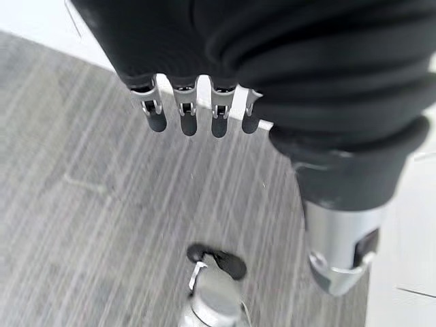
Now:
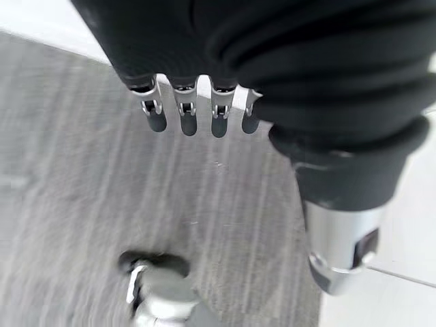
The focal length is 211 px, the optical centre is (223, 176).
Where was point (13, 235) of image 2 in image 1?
[88, 237]
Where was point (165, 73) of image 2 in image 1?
on the gripper
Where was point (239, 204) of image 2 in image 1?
[282, 223]
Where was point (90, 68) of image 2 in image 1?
[162, 102]
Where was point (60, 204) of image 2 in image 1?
[129, 211]
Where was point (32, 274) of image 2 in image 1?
[99, 274]
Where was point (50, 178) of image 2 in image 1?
[124, 189]
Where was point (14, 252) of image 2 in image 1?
[86, 252]
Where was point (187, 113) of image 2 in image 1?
on the gripper
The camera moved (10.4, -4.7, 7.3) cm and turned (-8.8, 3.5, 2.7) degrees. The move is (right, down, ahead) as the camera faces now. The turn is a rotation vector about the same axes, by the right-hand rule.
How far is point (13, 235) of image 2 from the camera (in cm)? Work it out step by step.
Same point in image 1: (88, 237)
Lens distortion: small
With the camera's turn undone = (88, 237) rotated by (8.8, -3.5, -2.7) degrees = (77, 211)
Disparity in x = 77 − 13 = 64 px
Pixels from centre = 77 − 223 = -146 px
Depth = (focal length × move right − pixels from centre × move ahead) / disparity = (211 × 10.4 − (-146) × 7.3) / 64 = (2194.4 − (-1065.8)) / 64 = 3260.2 / 64 = 50.9 cm
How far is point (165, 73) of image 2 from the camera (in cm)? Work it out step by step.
Same point in image 1: it moves with the camera, so can't triangulate
Depth ≈ 8.8 cm
